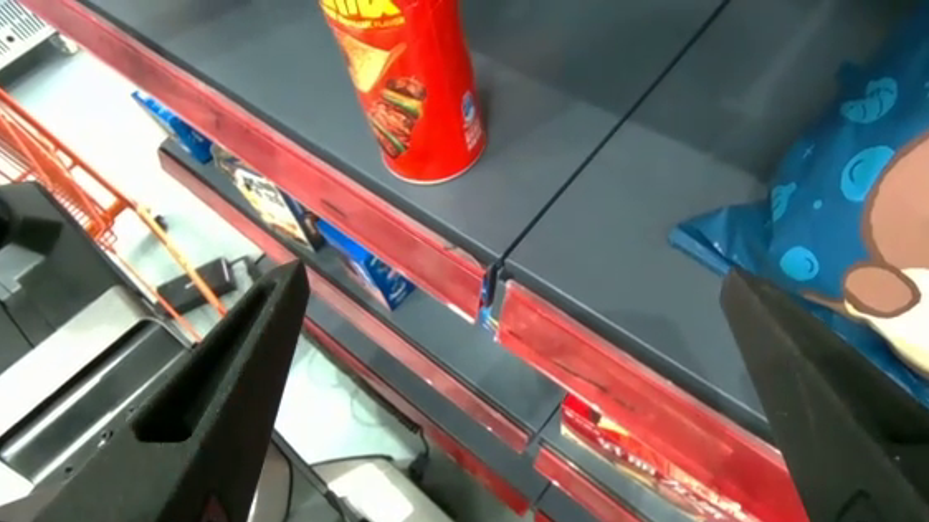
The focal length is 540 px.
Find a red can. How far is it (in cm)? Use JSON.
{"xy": [400, 35], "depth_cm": 24.9}
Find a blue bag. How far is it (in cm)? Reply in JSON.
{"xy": [876, 233], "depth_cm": 20.0}
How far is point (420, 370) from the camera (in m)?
0.79
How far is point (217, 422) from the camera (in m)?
0.08
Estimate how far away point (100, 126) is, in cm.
178.0
